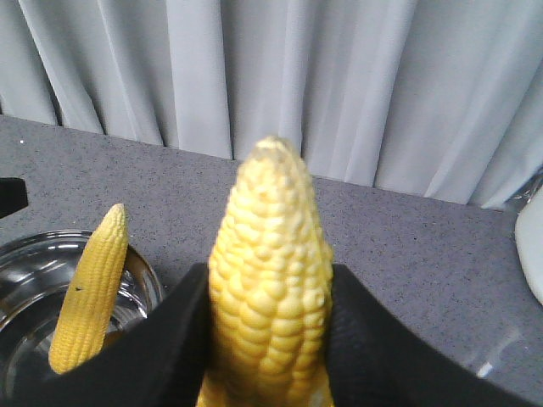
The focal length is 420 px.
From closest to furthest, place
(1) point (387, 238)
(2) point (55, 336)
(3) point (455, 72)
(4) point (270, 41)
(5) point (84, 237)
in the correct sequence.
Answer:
(2) point (55, 336), (5) point (84, 237), (3) point (455, 72), (4) point (270, 41), (1) point (387, 238)

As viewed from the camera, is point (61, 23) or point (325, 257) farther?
point (61, 23)

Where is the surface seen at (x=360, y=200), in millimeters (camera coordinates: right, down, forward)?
(149, 20, 682)

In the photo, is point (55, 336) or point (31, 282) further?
point (31, 282)

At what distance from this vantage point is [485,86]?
0.53m

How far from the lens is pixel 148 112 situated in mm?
708

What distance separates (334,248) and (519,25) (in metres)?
0.36

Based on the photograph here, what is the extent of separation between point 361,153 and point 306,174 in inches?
22.00

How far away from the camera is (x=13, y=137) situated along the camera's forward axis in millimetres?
766

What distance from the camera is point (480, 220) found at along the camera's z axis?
0.66 meters

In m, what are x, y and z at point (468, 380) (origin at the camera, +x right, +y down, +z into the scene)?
(0.033, 0.032, 0.070)

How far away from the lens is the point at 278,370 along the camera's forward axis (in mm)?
102

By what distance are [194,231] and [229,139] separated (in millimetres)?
171

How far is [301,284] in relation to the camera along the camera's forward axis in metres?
0.10

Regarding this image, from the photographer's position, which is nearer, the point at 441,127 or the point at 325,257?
the point at 325,257

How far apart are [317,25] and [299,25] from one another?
2.8 centimetres

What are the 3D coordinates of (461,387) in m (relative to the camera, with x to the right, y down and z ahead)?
(0.031, 0.032, 0.068)

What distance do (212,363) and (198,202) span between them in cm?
57.2

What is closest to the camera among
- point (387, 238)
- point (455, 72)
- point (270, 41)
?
point (455, 72)

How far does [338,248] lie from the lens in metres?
0.62

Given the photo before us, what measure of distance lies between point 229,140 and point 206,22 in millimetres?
206

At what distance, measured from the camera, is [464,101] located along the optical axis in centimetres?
57.2

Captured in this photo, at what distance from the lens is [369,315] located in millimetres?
90
